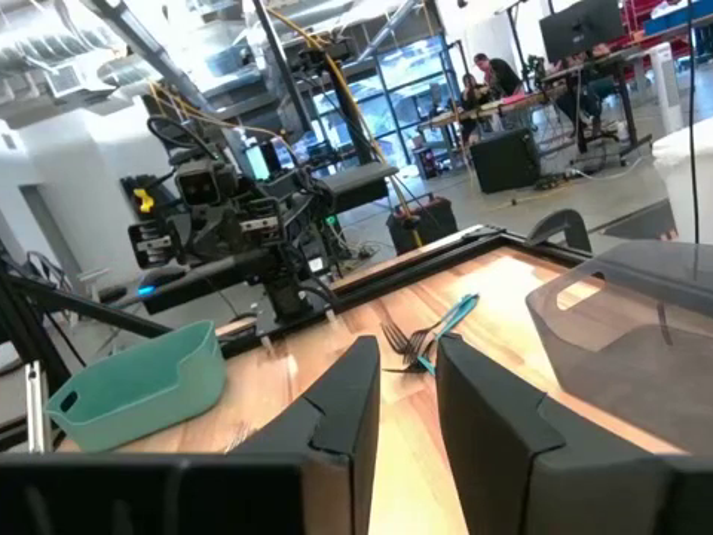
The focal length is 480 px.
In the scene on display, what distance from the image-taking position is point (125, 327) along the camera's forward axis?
733 mm

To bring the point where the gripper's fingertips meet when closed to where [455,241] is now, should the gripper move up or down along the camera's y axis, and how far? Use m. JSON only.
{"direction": "up", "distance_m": 0.066}

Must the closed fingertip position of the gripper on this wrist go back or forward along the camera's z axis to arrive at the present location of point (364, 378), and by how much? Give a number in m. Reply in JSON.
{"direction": "back", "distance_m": 0.027}

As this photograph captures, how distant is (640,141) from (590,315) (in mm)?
4742

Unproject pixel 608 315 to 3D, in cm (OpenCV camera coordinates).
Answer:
(21.4, 4.1, 40.1)

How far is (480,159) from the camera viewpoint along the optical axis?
15.645ft

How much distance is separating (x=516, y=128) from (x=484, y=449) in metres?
4.91

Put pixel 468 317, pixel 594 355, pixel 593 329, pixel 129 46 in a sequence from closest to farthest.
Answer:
pixel 594 355
pixel 593 329
pixel 468 317
pixel 129 46

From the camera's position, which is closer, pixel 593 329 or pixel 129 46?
pixel 593 329

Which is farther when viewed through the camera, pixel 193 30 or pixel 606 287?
pixel 193 30

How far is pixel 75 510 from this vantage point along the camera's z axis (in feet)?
0.12

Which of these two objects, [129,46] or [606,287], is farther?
[129,46]

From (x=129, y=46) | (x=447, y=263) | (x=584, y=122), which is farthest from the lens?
(x=584, y=122)

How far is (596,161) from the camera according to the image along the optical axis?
14.282ft

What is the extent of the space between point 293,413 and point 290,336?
687mm

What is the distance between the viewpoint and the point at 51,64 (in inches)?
150.52

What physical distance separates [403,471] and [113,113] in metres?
5.39

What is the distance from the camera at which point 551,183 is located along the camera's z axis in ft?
14.23

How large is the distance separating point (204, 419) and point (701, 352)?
51.7cm

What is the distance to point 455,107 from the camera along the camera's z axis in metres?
5.06

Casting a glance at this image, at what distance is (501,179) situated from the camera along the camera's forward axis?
4719 millimetres

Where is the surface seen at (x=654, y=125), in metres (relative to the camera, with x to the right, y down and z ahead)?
(2.882, -1.372, 4.564)

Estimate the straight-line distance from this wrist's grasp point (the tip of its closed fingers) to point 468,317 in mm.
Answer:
506

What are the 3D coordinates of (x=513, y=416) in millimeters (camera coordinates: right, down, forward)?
(23, 22, 69)

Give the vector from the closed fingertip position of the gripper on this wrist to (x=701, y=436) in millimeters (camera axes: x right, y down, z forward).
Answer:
(196, 83, 174)

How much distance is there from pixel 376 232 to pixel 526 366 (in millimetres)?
3696

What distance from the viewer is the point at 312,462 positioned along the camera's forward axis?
0.04 metres
